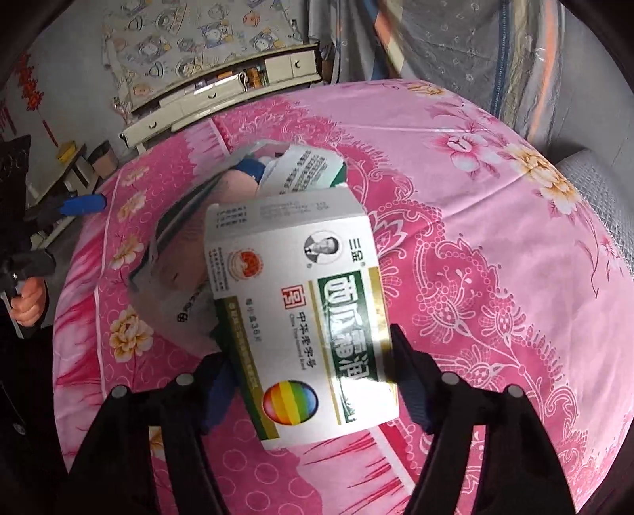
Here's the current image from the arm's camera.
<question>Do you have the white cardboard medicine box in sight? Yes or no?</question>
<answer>Yes.</answer>
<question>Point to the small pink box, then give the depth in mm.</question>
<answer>Not in the image.</answer>
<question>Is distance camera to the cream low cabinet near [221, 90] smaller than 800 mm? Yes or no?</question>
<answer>No.</answer>
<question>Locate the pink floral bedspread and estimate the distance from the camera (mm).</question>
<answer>[495, 245], 153 mm</answer>
